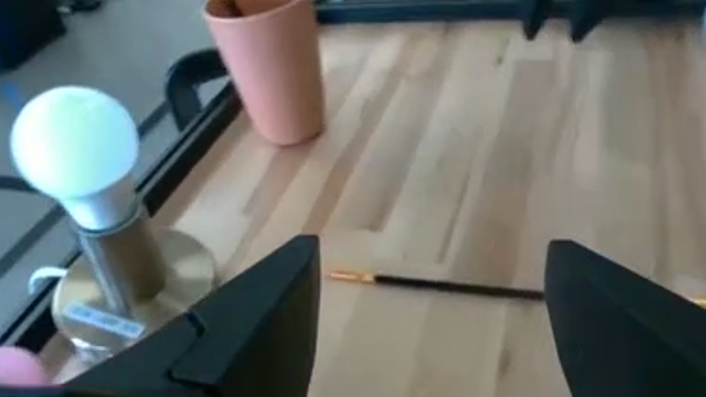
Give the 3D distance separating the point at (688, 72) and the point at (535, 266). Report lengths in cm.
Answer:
approx. 25.7 centimetres
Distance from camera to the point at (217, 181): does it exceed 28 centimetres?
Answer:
yes
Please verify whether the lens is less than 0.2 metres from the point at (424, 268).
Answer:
no
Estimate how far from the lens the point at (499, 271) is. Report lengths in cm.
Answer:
approx. 36.5 centimetres
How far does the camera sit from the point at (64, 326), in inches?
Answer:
approx. 14.3 inches
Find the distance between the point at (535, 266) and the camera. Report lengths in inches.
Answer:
approx. 14.3 inches
